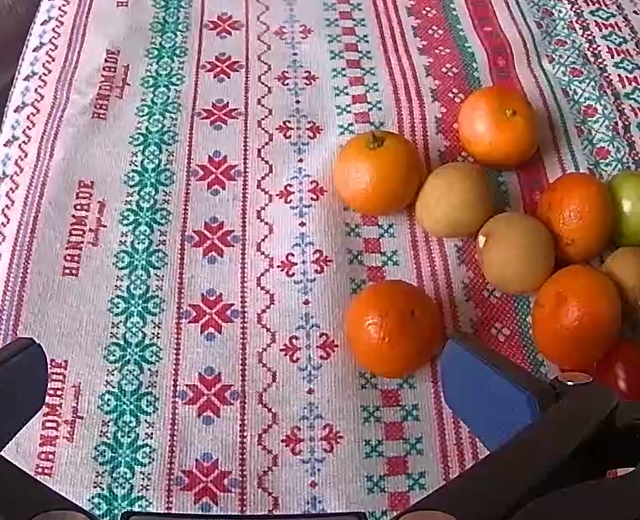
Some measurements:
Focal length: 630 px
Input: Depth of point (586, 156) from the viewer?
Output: 0.249 meters
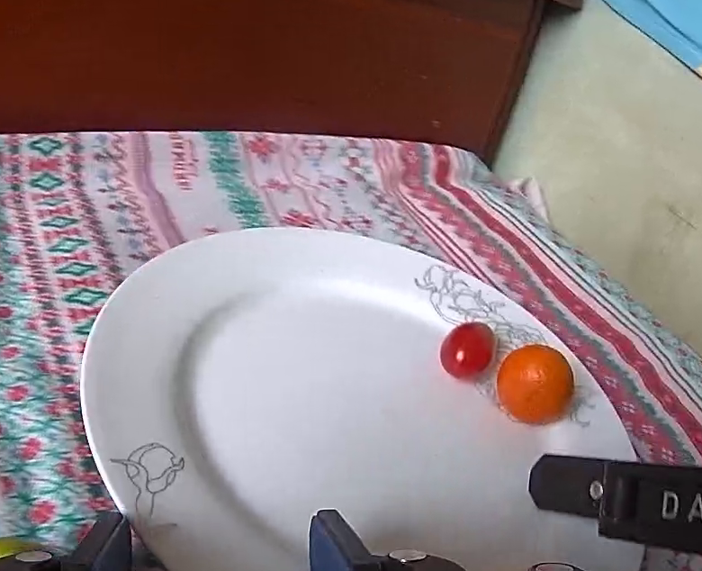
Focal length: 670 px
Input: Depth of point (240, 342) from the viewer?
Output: 0.215 meters
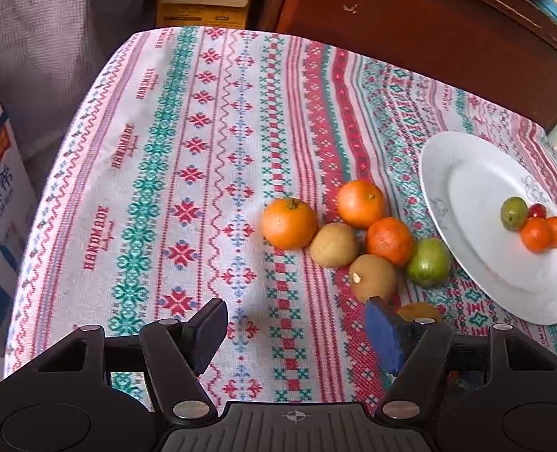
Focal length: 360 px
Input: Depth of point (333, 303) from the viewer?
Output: 0.198 meters
